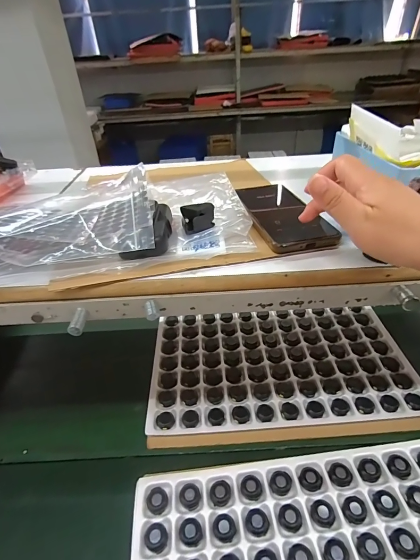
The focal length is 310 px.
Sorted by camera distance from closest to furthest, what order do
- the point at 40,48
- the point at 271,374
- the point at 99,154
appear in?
the point at 271,374, the point at 40,48, the point at 99,154

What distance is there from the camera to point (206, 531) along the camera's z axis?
41.1 cm

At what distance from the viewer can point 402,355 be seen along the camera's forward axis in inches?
24.76

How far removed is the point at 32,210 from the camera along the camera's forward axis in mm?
374

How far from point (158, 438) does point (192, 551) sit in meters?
0.166

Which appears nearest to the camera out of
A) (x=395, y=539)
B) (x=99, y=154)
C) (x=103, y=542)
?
(x=395, y=539)

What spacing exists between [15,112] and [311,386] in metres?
2.305

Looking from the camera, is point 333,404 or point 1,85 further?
point 1,85

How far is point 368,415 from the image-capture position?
0.540m

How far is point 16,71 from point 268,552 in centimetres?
242.8

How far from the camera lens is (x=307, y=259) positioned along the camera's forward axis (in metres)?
0.314

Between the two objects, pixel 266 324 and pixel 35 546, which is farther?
pixel 266 324

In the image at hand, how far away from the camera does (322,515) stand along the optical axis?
41.7 centimetres

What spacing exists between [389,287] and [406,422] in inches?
14.06

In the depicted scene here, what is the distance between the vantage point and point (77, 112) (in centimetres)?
220.3

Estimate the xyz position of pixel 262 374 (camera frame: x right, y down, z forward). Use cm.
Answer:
(10.5, 18.8, 61.9)

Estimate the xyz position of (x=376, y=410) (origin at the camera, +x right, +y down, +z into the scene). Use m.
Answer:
(0.291, 0.228, 0.545)

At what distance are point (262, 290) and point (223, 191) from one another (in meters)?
0.174

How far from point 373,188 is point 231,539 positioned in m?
0.448

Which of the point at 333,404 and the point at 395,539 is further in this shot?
the point at 333,404

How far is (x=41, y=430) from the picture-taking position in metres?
0.574

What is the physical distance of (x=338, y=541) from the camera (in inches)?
15.53

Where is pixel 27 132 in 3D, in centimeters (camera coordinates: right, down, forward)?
(-117.3, -95.1, 200.6)
